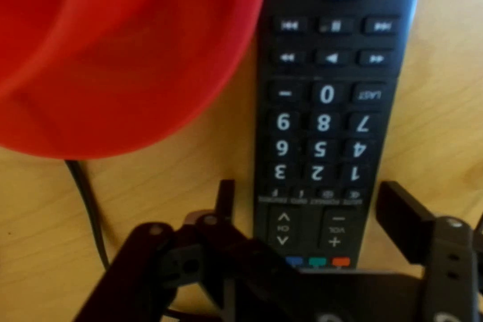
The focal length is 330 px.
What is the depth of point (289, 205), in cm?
14.5
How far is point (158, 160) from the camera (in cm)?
17.0
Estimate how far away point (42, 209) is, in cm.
18.6
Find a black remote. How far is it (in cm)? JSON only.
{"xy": [332, 41], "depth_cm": 11.5}
